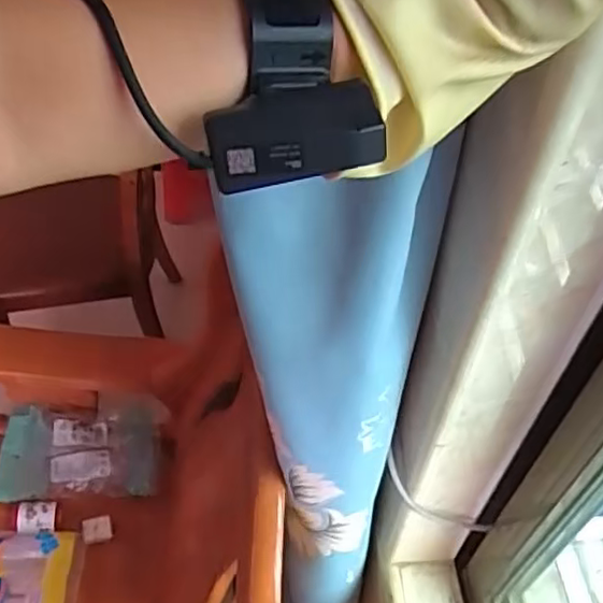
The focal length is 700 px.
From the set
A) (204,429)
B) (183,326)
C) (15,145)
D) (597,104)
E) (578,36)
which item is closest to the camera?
(15,145)

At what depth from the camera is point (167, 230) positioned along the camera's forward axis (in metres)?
2.194

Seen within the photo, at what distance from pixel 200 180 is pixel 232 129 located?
1.727 meters

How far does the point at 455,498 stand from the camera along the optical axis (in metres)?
0.669

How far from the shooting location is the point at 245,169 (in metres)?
0.284

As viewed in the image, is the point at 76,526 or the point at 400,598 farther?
the point at 76,526

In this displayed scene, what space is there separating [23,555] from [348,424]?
88.5 cm

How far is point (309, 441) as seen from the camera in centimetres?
59.9

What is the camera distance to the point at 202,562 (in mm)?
1197

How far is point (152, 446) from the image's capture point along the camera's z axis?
138.1 cm

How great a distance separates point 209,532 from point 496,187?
3.085 feet

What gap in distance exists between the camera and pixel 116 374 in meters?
1.231

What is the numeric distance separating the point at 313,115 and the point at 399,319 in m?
0.233

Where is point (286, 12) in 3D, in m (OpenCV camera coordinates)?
(-0.006, -0.119, 0.293)

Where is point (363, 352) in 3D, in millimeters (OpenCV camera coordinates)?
(46, 37, 509)

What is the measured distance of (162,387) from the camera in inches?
47.85

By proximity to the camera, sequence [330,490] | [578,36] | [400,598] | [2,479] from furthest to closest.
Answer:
[2,479], [400,598], [330,490], [578,36]

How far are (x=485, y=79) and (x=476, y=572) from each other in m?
0.583

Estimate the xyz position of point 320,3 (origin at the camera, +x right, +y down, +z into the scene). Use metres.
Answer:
(0.008, -0.124, 0.298)

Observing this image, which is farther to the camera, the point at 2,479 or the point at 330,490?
the point at 2,479

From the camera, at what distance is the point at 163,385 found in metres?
1.213

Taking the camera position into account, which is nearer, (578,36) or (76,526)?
(578,36)

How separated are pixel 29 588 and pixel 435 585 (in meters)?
0.742
